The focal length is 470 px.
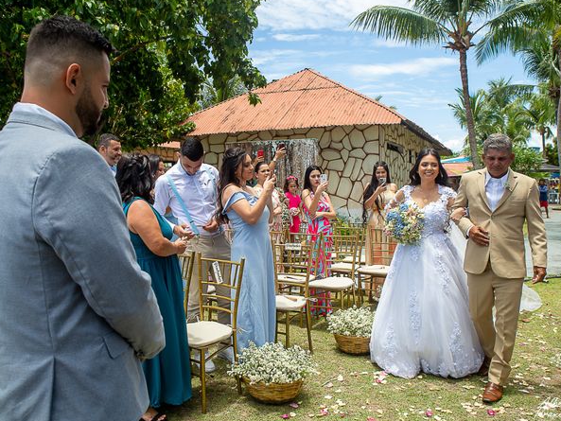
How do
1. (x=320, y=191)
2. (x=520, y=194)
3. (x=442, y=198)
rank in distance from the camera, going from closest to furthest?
(x=520, y=194), (x=442, y=198), (x=320, y=191)

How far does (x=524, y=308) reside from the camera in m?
6.96

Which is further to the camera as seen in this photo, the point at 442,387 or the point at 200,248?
the point at 200,248

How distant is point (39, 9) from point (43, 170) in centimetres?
525

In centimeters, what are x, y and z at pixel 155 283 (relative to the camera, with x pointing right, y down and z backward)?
(-94, 55, -353)

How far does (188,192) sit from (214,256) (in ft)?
2.53

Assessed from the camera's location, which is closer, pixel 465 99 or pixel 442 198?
pixel 442 198

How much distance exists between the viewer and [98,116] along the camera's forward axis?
4.90 feet

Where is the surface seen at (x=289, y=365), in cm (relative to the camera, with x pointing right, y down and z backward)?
(7, 131, -392)

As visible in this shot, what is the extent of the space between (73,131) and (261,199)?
2947mm

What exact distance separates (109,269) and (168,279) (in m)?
2.46

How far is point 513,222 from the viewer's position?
416 centimetres

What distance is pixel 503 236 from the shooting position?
4151mm

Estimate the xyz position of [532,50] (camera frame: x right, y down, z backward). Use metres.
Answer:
(18.11, -11.50, -33.36)

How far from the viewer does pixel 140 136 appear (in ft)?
40.4

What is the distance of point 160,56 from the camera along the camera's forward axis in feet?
30.3

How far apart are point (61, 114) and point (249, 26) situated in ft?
22.7

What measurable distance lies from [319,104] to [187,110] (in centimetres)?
447

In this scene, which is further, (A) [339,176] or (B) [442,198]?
(A) [339,176]

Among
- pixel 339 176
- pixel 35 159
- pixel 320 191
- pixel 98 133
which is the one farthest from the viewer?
pixel 339 176

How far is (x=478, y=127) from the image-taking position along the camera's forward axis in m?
50.6

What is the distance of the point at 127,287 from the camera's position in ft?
4.28

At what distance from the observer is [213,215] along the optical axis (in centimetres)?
509
